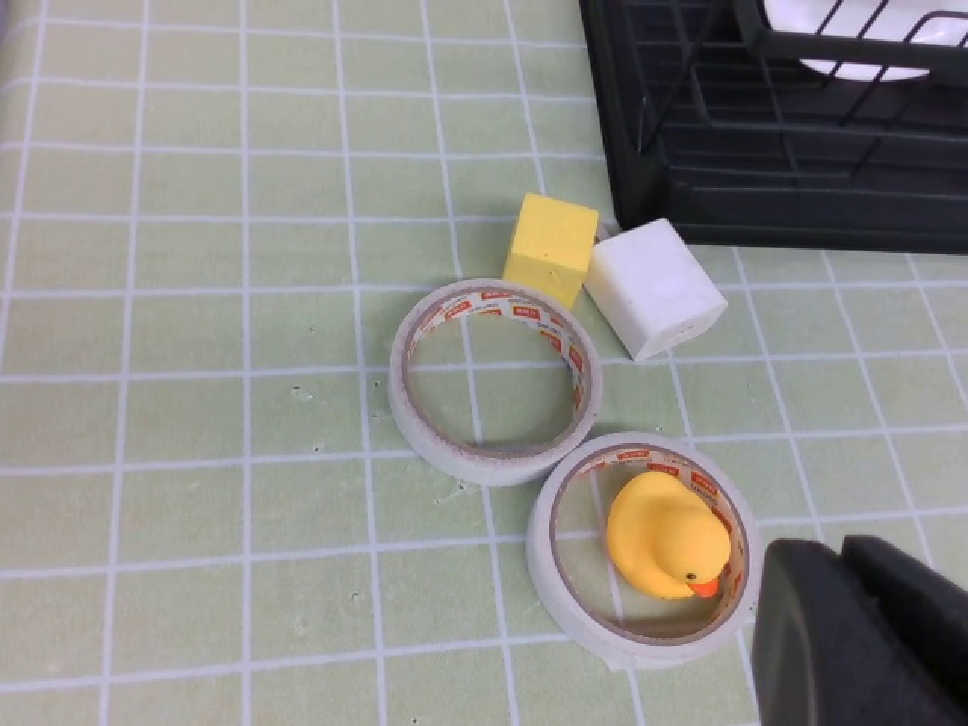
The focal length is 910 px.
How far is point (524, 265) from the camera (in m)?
0.419
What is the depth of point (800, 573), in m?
0.100
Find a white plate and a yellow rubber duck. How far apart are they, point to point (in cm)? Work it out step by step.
White plate: at (893, 26), depth ≈ 51.6 cm
Yellow rubber duck: at (667, 540), depth ≈ 35.8 cm
Offset across the image ≈ 30.5 cm
Depth offset = 51.6 − 35.8 = 15.8 cm
Straight-line distance = √(offset across the image² + depth offset²) = √(30.5² + 15.8²) = 34.3 cm
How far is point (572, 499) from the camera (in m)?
0.397
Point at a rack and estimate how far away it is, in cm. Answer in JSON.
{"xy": [734, 142], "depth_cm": 49.0}
